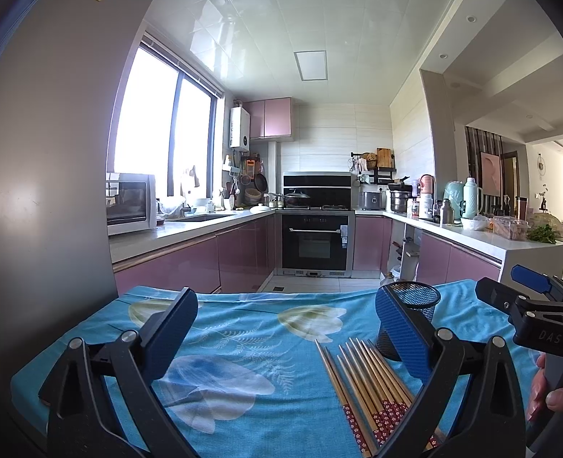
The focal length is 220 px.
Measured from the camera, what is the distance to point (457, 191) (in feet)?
4.239

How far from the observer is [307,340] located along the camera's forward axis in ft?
1.084

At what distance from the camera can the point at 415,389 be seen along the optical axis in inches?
7.28

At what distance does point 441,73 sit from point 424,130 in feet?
2.209

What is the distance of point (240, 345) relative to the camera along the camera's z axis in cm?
31.3

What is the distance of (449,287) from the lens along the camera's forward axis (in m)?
0.451

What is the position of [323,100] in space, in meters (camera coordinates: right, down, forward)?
(0.567, -1.763, 2.661)

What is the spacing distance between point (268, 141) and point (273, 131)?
0.821 feet

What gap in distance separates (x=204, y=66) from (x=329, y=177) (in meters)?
2.048

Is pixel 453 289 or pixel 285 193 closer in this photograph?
pixel 453 289

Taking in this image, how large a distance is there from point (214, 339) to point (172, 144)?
185.6 centimetres

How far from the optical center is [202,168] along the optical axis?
7.612 feet

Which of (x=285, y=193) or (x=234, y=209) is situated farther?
(x=285, y=193)

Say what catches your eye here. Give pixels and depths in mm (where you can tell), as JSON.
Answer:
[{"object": "blue floral cloth", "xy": [248, 339], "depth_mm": 328}, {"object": "holder", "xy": [415, 303]}]

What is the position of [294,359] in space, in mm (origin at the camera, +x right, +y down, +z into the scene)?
(18, 189, 282)

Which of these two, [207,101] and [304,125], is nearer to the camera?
[207,101]

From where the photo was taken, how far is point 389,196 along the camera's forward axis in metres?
2.245

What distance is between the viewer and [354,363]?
25.9cm
